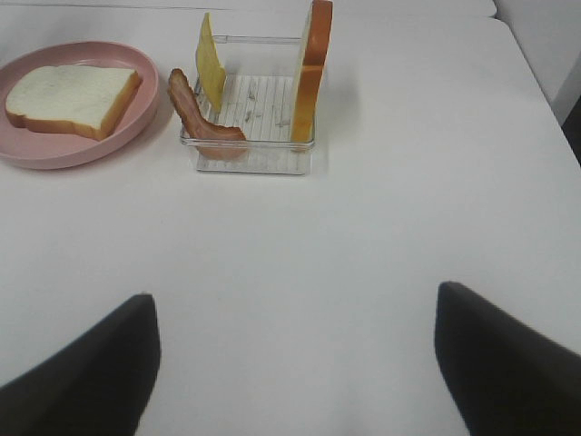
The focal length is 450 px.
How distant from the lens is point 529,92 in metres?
0.561

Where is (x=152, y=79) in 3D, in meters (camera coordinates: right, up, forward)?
(-0.166, 0.146, 0.546)

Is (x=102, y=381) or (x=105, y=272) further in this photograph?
(x=105, y=272)

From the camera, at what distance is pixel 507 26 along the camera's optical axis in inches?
25.73

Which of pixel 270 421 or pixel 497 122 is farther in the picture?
pixel 497 122

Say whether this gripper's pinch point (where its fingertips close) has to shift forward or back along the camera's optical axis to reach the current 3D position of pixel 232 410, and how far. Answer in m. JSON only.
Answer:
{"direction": "forward", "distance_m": 0.208}

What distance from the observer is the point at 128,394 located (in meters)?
0.098

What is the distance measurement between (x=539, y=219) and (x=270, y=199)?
260 mm

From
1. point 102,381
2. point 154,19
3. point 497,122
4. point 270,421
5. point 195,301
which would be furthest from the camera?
point 154,19

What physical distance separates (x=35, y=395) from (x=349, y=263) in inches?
13.67

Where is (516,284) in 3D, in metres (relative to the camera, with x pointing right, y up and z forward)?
(0.193, -0.071, 0.393)

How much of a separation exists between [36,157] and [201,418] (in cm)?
29.9

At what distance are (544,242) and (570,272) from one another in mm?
34

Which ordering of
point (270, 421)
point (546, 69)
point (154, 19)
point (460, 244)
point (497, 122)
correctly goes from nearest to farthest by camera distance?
1. point (270, 421)
2. point (460, 244)
3. point (497, 122)
4. point (546, 69)
5. point (154, 19)

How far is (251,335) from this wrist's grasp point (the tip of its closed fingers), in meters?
0.256

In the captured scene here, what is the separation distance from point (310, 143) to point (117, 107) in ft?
0.763

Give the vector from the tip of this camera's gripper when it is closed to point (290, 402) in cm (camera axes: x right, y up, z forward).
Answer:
(0.0, -11.4, 21.0)

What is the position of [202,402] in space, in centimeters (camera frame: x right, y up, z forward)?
(-6.3, -14.6, 33.1)

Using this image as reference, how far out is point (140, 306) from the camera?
0.345ft

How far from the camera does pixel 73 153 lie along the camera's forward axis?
1.490 feet

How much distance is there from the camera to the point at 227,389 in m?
0.337

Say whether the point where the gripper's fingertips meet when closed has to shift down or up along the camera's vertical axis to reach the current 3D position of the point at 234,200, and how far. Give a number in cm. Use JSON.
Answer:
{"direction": "up", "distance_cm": 3.3}

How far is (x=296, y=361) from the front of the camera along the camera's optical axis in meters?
0.350

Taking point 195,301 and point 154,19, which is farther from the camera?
point 154,19

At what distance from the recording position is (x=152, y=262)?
1.333 ft

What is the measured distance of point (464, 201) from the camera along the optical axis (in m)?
0.452

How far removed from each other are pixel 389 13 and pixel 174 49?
12.52 inches
